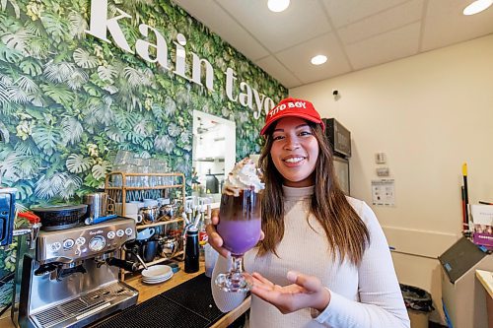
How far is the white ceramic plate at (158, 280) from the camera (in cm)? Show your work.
Edge pixels: (140, 279), (172, 277)
True size ≈ 17.5 cm
Size in the image = √((172 - 140)² + (279 - 277)²) = 32 px
Focal length ≈ 230 px
Distance = focal length × true size / size in the image = 230 × 17.5 / 32 = 125.8 cm
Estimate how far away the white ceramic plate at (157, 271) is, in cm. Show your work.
Edge pixels: (141, 272), (171, 268)
True size ≈ 18.3 cm
Size in the image = √((171 - 141)² + (272 - 268)²) = 30 px
Distance = focal length × true size / size in the image = 230 × 18.3 / 30 = 140.3 cm
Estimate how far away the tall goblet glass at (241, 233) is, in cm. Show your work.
Edge pixels: (243, 189), (245, 291)
True size ≈ 31.9 cm
Size in the image = √((245 - 243)² + (291 - 189)²) = 102 px
Distance = focal length × true size / size in the image = 230 × 31.9 / 102 = 71.9 cm
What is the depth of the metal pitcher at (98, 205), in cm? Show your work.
Edge pixels: (85, 204), (113, 204)
True size ≈ 14.0 cm
Size in the image = 113 - 85 = 28 px
Distance = focal length × true size / size in the image = 230 × 14.0 / 28 = 115.0 cm
